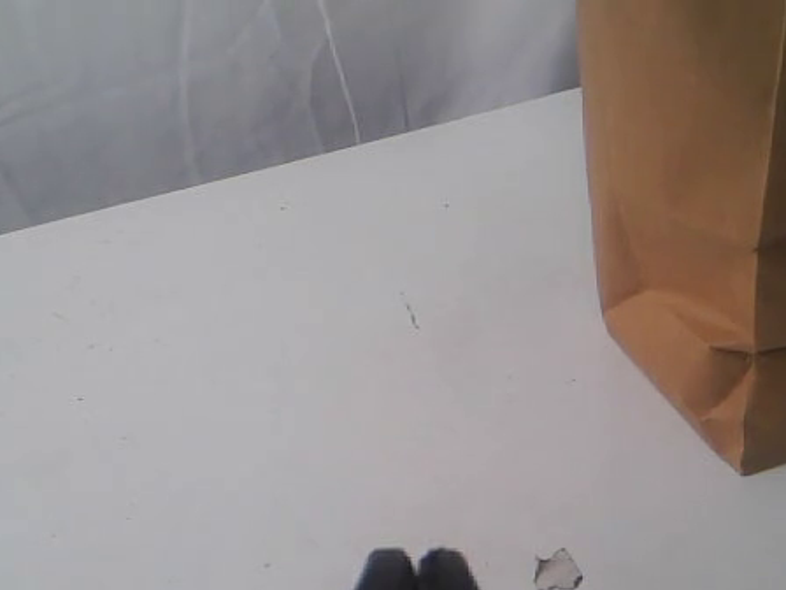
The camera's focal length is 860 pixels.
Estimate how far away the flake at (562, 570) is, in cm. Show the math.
Actual span ≈ 2.0 cm
Edge pixels: (534, 580), (578, 565)
Apparent span = √((578 − 534)² + (580 − 565)²) = 46 px
Depth = focal length × actual span ÷ apparent span = 860 × 2.0 ÷ 46 = 37.4 cm
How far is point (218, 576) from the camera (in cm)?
41.6
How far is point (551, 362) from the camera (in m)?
0.492
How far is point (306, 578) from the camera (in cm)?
40.6
